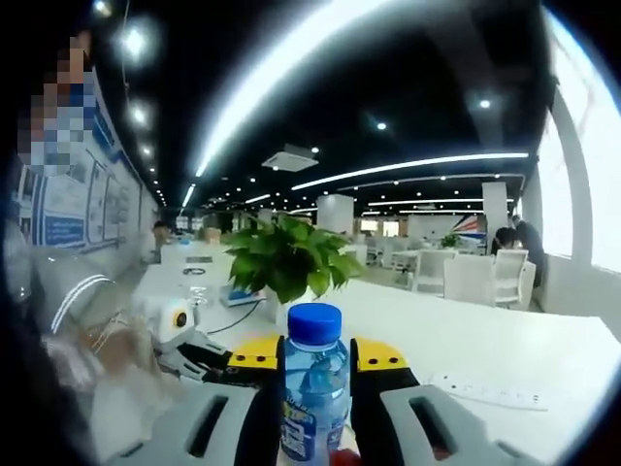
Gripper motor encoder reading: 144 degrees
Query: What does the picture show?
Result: A gripper holds a blue-capped bottle over a white table with a leafy green plant, in a large office with a dark ceiling and rows of lights.
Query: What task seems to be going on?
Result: The gripper seems to be picking up or moving a bottle.
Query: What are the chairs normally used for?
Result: They are used for sitting on.
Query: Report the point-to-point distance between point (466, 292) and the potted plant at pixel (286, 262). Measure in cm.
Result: 122.6 cm
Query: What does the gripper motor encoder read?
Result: 144 degrees
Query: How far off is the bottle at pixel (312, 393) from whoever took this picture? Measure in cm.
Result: 11.8 cm
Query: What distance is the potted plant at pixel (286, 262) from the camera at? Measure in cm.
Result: 49.1 cm
